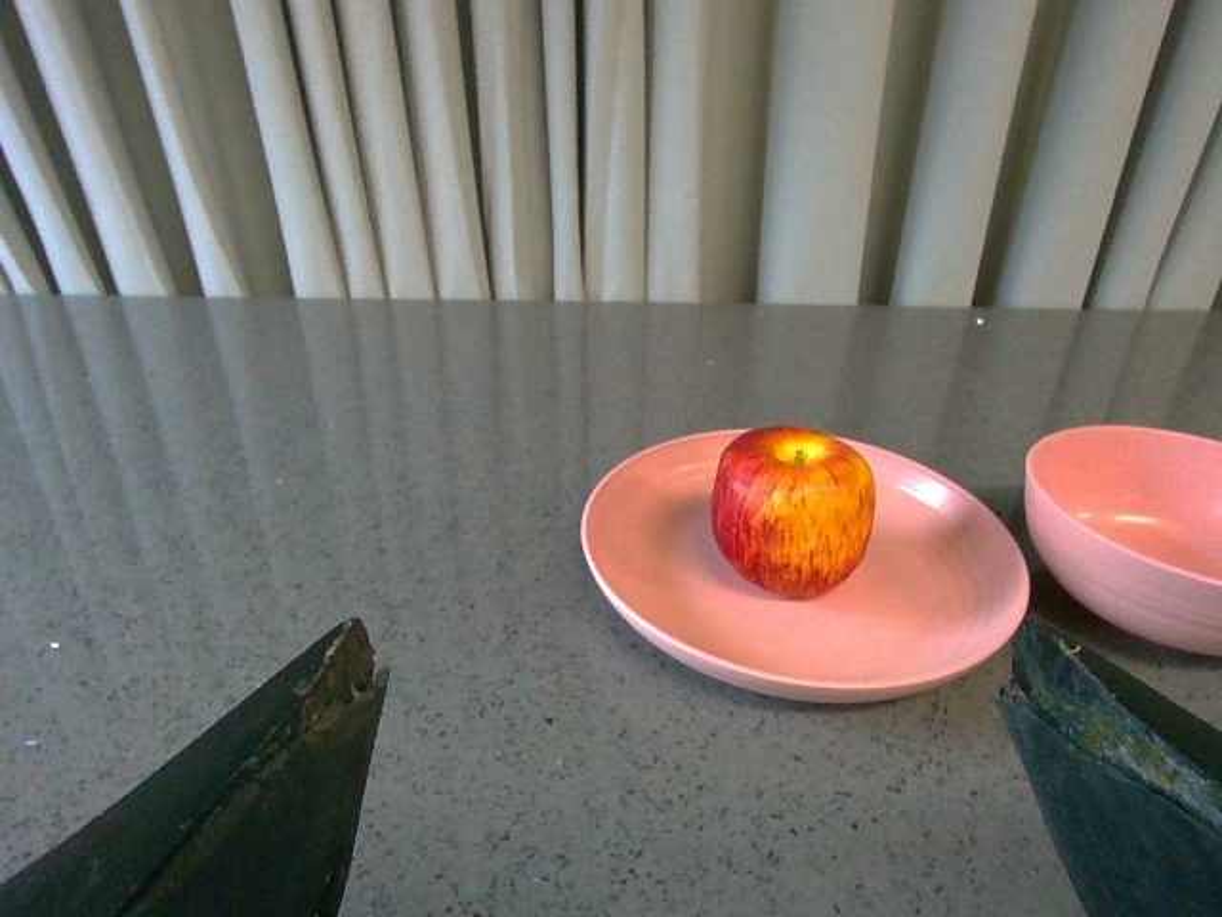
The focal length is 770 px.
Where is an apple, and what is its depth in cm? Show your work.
Pixel: (791, 486)
Edge pixels: (775, 595), (808, 430)
Span in pixels = √((808 − 775)² + (595 − 430)²) = 168 px
Real span ≈ 7.3 cm
Distance from the camera = focal length × real span / span in pixels = 770 × 7.3 / 168 = 33.5 cm
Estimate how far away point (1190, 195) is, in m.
0.678
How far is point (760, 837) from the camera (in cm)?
24.0
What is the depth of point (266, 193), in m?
0.715
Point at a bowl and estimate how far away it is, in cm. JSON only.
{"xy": [1121, 501], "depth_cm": 37.9}
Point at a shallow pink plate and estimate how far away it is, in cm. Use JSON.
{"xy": [930, 602], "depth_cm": 33.6}
